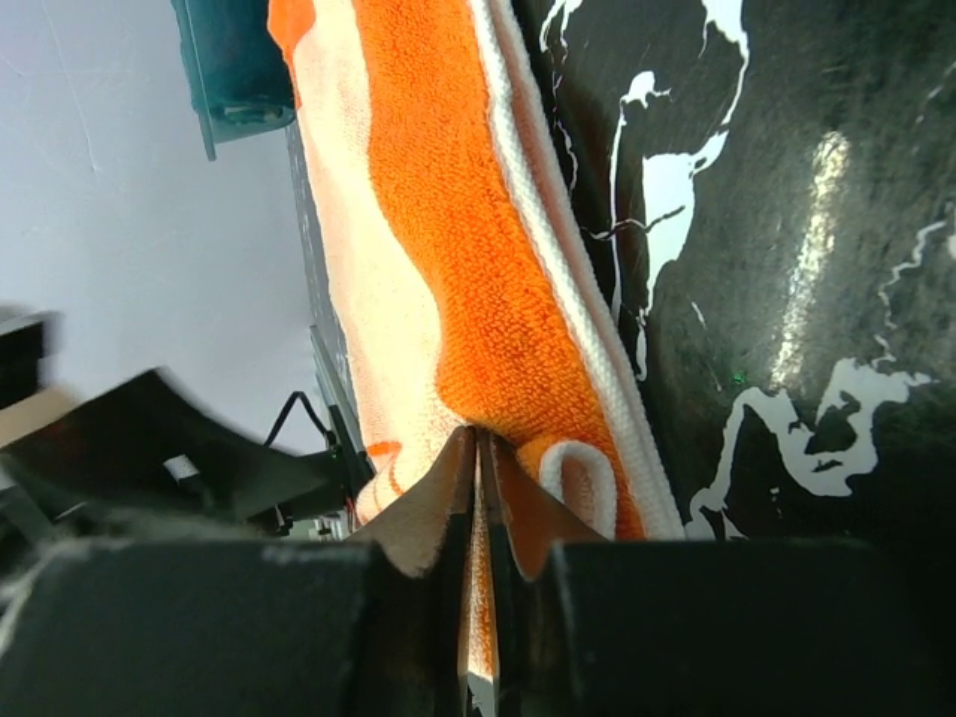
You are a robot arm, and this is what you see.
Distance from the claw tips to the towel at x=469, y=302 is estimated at 3.8 cm.
